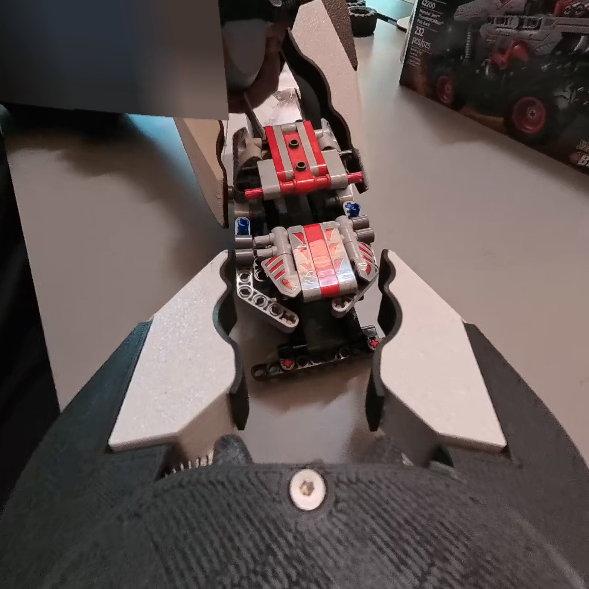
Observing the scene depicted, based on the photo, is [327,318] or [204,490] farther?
[327,318]

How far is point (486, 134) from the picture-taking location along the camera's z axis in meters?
0.304

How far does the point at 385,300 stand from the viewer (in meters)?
0.102

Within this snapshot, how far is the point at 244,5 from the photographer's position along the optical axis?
15.1 cm

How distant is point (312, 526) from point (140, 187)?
0.292 metres

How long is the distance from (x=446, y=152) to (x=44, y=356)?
40.6 centimetres

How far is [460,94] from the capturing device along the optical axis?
0.314 meters

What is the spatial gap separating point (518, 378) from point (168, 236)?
23.5 cm

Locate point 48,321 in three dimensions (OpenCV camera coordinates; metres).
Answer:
(-0.156, 0.016, 0.203)

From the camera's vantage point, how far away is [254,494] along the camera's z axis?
0.169 feet

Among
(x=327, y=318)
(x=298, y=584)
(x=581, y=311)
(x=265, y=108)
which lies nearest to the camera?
(x=298, y=584)

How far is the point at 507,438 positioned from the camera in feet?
0.199

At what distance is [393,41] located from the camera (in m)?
0.443

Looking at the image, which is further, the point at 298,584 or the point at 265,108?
the point at 265,108

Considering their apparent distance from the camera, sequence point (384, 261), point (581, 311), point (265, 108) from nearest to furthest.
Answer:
point (384, 261), point (581, 311), point (265, 108)

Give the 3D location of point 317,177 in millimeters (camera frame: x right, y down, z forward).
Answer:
(11, -56, 140)

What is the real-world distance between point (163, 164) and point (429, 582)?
32.8 cm

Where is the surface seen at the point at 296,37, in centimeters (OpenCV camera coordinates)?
(0.2, -13.8, 15.3)

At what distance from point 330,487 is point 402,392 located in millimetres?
28

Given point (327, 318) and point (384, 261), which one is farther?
point (327, 318)

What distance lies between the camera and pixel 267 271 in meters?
0.131

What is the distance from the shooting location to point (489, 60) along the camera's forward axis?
276 mm
